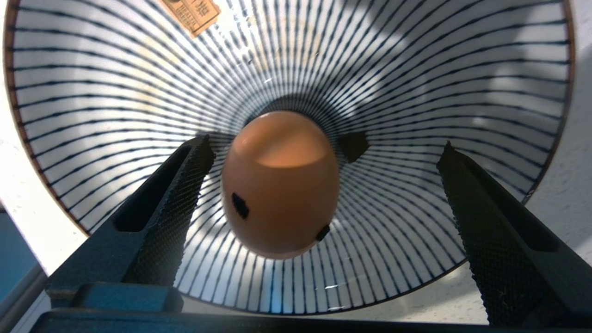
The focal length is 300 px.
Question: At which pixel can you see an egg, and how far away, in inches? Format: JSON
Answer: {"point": [280, 185], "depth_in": 3.8}

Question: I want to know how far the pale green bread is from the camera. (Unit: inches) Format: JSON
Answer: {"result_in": null}

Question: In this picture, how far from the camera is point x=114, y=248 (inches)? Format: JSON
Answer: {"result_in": 2.7}

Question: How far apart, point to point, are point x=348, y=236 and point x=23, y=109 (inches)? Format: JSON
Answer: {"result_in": 5.6}

